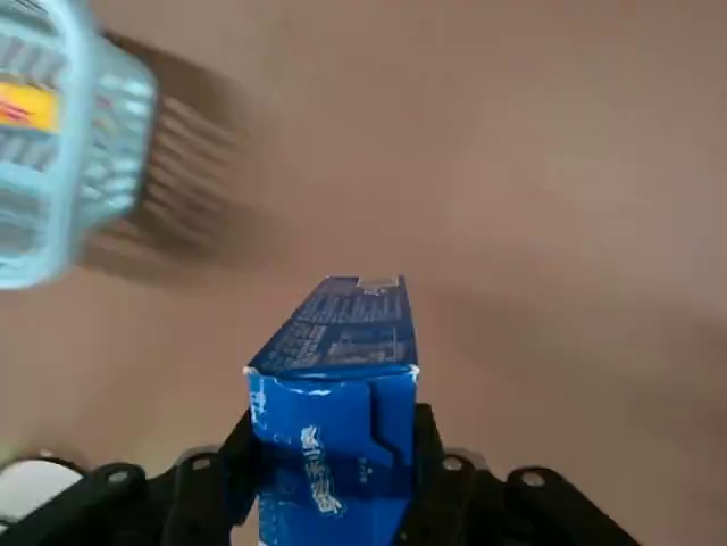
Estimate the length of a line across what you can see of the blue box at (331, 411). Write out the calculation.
Actual size: about 4.6 cm
Edges: (251, 413), (413, 410)
Size in the image = sqrt((413 - 251)^2 + (413 - 410)^2) = 162 px
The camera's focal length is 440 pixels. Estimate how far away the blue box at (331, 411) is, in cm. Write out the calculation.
Distance = focal length * actual size / size in the image = 440 * 4.6 / 162 = 12.5 cm
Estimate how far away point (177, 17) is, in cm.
44.5
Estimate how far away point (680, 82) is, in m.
0.47
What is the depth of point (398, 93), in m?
0.47
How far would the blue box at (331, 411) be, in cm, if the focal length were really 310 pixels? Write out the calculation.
Distance = focal length * actual size / size in the image = 310 * 4.6 / 162 = 8.8 cm
